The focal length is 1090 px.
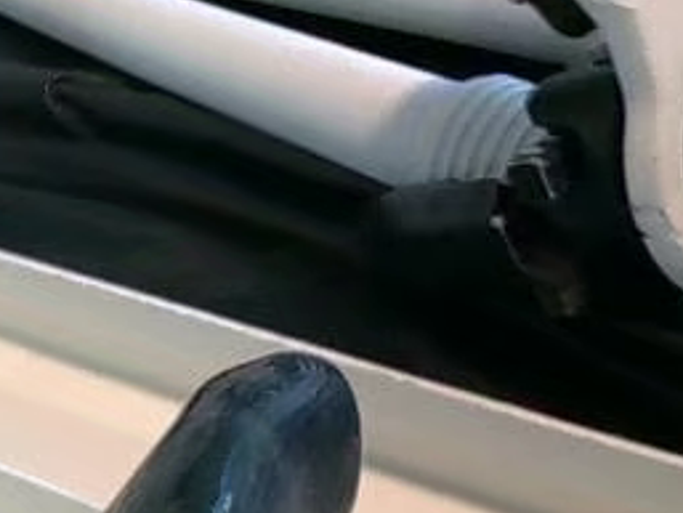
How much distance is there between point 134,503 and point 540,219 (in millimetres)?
159

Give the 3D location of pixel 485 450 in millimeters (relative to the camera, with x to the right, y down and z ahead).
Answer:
(28, 37, 207)

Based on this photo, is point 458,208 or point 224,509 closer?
point 224,509

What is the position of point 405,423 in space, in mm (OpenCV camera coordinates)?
(13, 33, 213)

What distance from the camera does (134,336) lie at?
0.250 m

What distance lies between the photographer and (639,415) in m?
0.224

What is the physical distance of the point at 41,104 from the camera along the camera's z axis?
0.363 metres

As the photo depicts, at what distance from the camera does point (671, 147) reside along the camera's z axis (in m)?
0.193

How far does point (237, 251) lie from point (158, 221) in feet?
0.096

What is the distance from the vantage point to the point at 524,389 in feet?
0.773

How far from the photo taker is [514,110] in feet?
0.804

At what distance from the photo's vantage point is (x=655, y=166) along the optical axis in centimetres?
19.2

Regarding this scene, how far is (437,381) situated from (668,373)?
5.1cm

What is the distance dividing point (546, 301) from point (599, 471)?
0.045m

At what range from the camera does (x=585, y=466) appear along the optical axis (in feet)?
0.646

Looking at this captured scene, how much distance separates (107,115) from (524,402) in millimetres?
179

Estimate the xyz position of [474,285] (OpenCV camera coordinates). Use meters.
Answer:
(0.030, 0.007, 0.243)

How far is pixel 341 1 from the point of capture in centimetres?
35.7

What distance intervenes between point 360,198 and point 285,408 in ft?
0.680
